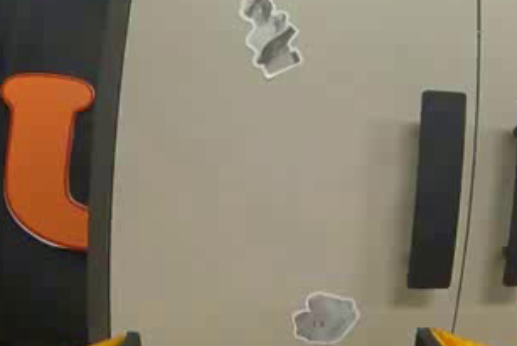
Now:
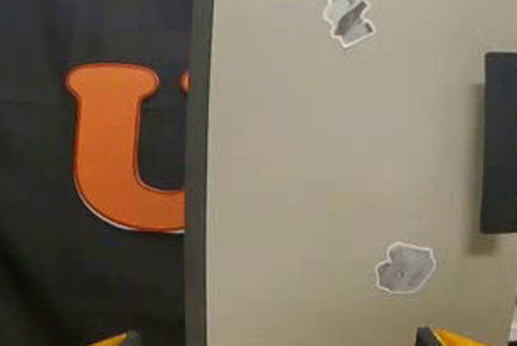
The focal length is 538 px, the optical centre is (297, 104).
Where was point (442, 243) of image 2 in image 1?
[366, 294]
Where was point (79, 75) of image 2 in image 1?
[15, 83]
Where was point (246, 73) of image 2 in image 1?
[160, 99]
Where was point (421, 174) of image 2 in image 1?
[345, 216]
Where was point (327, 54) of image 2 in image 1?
[248, 83]
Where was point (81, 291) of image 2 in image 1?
[7, 306]
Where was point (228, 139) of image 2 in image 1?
[137, 169]
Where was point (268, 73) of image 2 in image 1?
[183, 100]
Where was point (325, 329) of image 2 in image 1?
out of view
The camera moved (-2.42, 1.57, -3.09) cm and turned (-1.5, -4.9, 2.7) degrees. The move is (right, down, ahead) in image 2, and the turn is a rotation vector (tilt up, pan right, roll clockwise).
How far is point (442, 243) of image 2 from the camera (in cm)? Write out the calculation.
Match in image 1: (366, 294)
Lens distortion: too large to triangulate
Estimated depth ≈ 37.5 cm
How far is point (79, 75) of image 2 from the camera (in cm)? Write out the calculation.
Match in image 1: (15, 83)
Lens distortion: too large to triangulate
Estimated depth ≈ 81.9 cm
